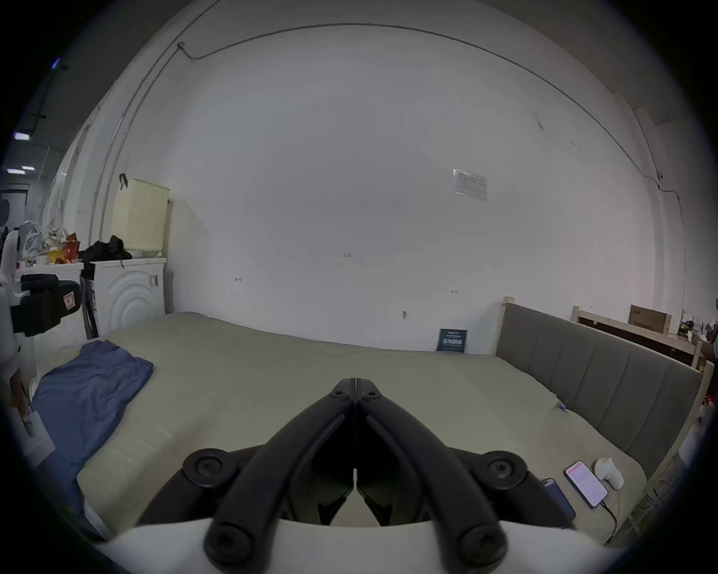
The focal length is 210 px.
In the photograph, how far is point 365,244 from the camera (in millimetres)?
1090

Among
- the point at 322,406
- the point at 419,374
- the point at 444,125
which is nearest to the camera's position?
the point at 322,406

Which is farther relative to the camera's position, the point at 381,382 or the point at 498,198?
the point at 498,198

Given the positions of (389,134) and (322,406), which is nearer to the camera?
(322,406)

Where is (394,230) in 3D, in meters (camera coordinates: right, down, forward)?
(0.184, -0.300, 1.079)

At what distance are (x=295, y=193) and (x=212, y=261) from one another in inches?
26.47

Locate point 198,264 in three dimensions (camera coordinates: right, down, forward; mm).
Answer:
(-1046, -148, 1126)

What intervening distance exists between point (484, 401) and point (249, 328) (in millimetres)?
1195

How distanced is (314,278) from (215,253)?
0.676 metres

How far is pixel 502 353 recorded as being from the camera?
946 millimetres

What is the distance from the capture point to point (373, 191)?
3.469 feet

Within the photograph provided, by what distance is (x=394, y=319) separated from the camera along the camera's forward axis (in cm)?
112.9

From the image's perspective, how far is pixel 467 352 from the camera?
1.140 m

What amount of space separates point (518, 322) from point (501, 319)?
173 mm

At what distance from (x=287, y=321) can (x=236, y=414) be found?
730 mm

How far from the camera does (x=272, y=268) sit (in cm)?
111.5

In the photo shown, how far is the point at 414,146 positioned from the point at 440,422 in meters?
1.306

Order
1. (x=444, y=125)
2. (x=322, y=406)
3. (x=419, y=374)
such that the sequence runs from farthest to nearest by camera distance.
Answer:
(x=444, y=125) → (x=419, y=374) → (x=322, y=406)

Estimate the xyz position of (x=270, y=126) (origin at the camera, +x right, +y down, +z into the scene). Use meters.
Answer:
(-0.560, -1.019, 1.012)

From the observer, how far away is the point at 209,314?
115.6cm

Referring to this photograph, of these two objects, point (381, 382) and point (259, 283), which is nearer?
point (381, 382)

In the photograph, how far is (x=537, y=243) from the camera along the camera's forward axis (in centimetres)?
105.6

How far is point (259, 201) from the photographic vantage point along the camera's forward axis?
1073mm
